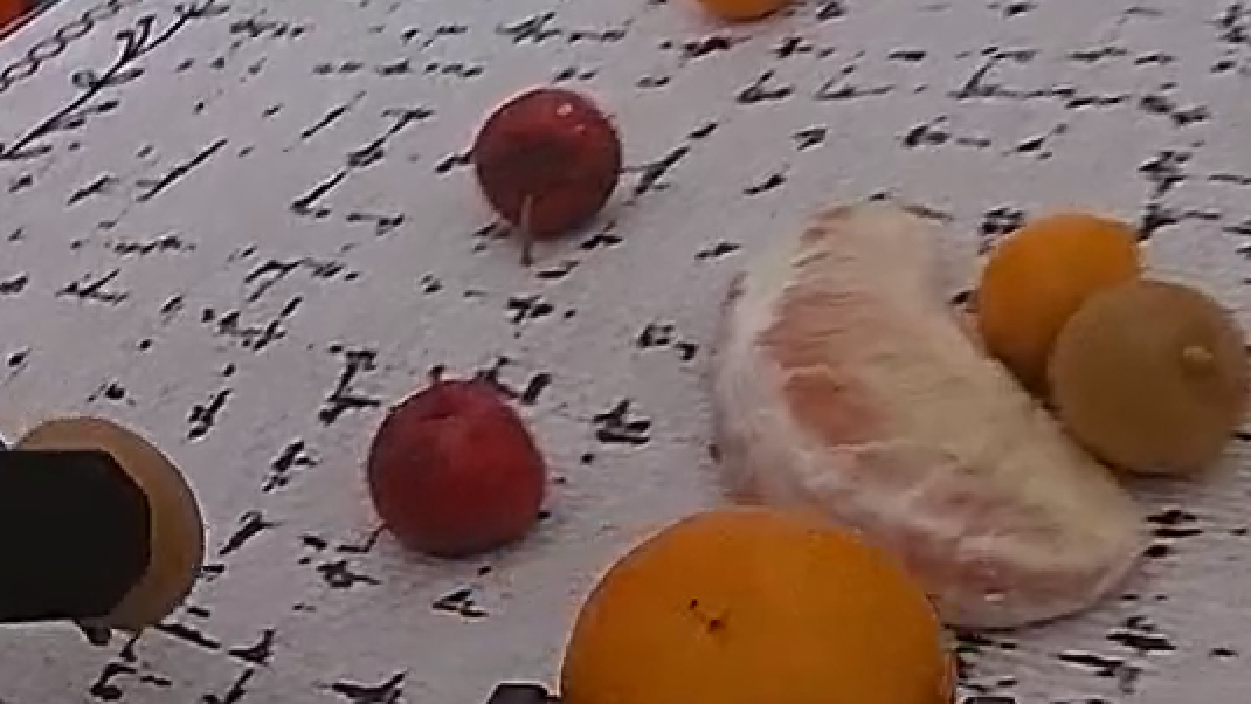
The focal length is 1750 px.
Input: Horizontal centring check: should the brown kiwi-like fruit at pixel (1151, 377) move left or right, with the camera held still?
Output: left
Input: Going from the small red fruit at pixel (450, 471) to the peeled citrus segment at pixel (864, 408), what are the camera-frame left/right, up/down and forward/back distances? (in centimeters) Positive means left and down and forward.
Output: -5.6, -0.9, -0.8
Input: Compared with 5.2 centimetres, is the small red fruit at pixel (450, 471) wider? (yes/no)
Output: no
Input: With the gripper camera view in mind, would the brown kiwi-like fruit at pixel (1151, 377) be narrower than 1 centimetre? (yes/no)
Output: no
